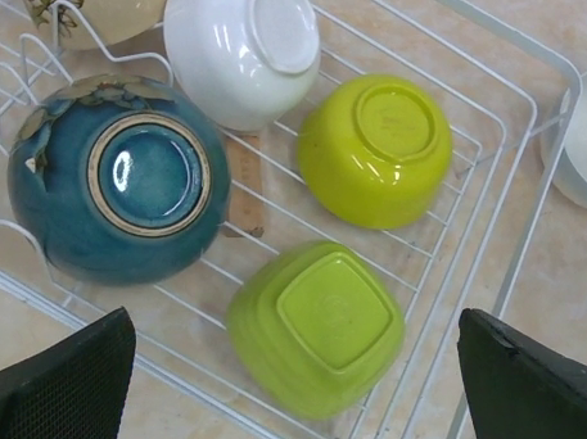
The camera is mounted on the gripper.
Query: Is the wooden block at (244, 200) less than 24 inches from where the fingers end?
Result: Yes.
